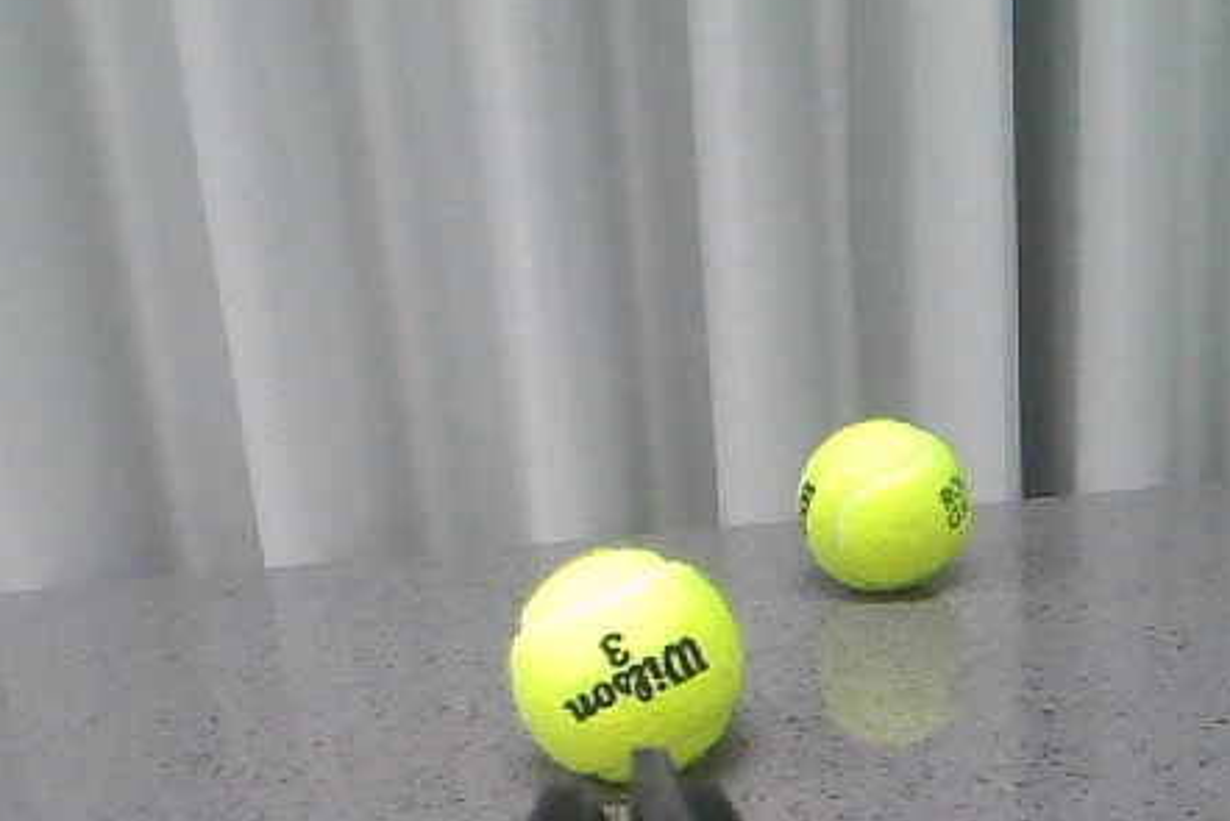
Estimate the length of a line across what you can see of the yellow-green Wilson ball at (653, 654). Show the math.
Actual span ≈ 6.7 cm
Endpoints: (514, 688), (741, 634)
Span in the image = √((741 - 514)² + (688 - 634)²) = 233 px
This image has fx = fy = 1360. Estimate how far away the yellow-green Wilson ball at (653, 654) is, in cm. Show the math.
Distance from the camera = focal length · actual span / span in the image = 1360 · 6.7 / 233 = 39.1 cm
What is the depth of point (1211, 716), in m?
0.402
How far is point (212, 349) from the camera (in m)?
0.651
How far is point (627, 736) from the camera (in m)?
0.373
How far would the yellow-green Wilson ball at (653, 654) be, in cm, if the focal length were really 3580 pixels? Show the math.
Distance from the camera = focal length · actual span / span in the image = 3580 · 6.7 / 233 = 102.9 cm
